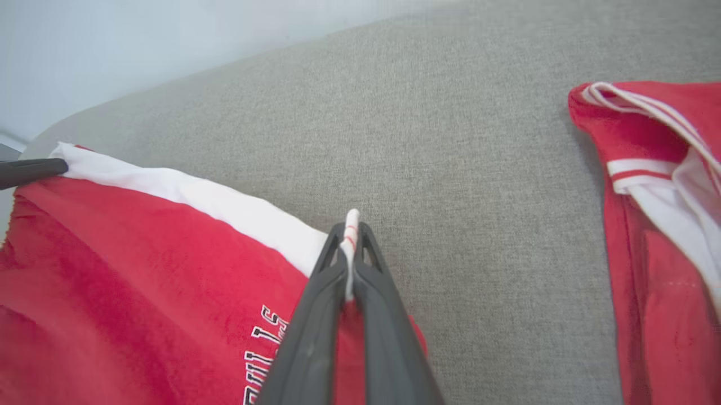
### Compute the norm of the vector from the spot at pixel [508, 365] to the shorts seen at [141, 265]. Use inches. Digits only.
8.3

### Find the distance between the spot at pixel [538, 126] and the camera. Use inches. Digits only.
6.4

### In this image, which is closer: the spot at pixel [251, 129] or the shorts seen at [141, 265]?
shorts seen at [141, 265]

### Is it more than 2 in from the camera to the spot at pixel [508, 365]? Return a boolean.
true

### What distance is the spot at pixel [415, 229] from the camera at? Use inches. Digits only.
6.2

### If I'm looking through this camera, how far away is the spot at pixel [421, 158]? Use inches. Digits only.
6.9

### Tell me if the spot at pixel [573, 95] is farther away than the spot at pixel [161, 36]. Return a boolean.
false

